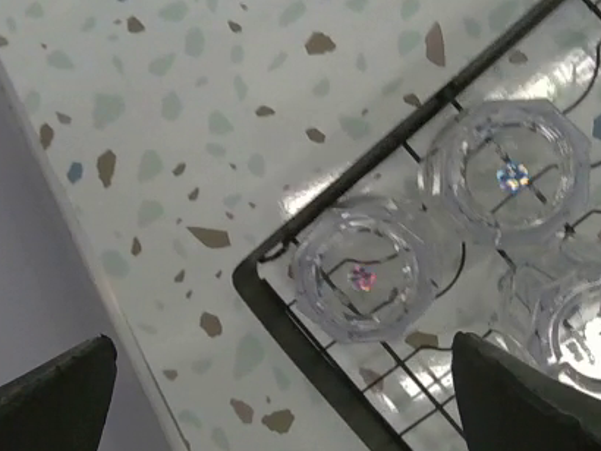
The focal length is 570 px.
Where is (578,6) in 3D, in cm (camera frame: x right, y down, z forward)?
(16.6, -13.1, 33.9)

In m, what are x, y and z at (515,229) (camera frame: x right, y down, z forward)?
(0.095, 0.002, 0.250)

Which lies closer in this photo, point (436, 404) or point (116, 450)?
point (436, 404)

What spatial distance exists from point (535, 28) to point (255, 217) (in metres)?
0.211

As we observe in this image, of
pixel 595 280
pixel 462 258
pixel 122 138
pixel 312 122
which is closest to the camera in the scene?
pixel 595 280

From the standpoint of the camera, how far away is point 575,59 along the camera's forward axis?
1.119 ft

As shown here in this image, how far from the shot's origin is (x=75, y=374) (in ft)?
0.404

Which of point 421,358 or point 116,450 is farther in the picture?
point 116,450

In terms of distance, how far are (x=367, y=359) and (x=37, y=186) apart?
274 mm

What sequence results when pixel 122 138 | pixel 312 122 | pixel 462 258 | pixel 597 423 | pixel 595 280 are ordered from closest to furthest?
pixel 597 423, pixel 595 280, pixel 462 258, pixel 312 122, pixel 122 138

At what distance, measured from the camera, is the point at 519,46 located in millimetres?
347

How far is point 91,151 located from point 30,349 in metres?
0.142

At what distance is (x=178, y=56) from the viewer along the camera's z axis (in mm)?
396

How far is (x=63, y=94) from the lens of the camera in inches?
16.37

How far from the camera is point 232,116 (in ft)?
1.277

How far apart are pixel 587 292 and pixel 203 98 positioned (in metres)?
0.269

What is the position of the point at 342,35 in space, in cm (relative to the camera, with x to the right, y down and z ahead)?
(2.7, -12.2, 37.1)

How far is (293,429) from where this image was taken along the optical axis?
0.389m

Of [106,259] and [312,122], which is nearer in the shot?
[312,122]

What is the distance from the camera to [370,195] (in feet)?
1.217

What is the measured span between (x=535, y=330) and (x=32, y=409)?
213 mm

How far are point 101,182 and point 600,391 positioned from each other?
13.29 inches

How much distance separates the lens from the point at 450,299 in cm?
35.6
